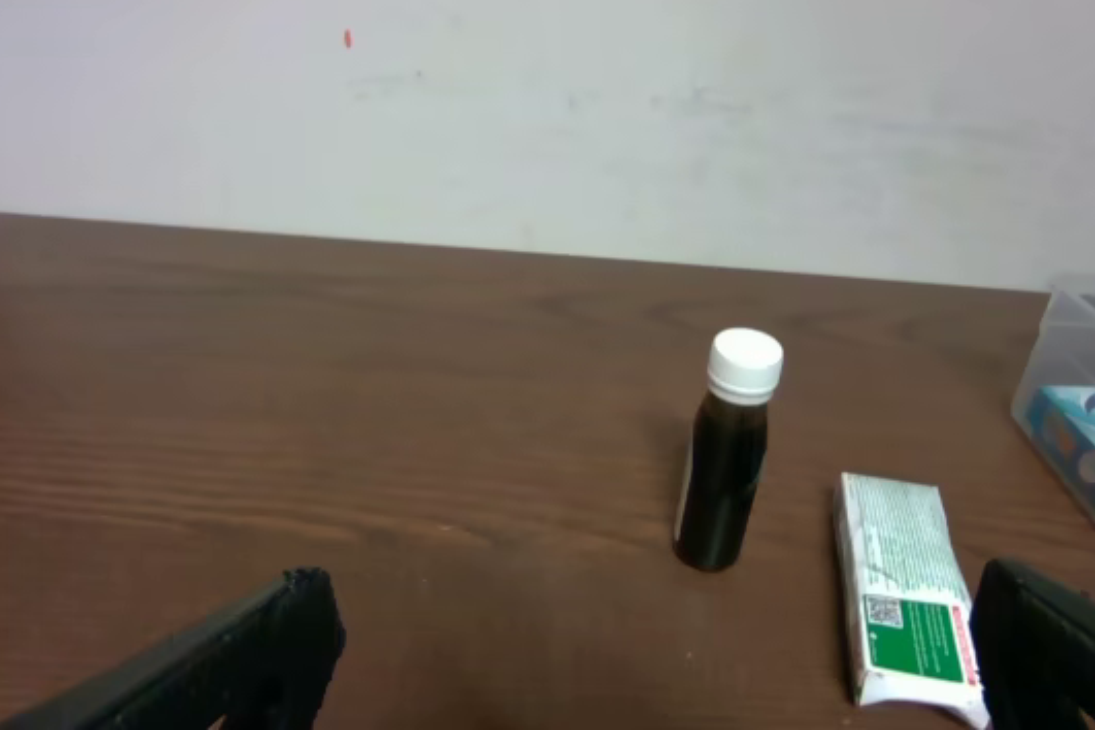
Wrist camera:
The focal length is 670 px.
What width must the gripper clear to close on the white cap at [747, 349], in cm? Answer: ~2.7 centimeters.
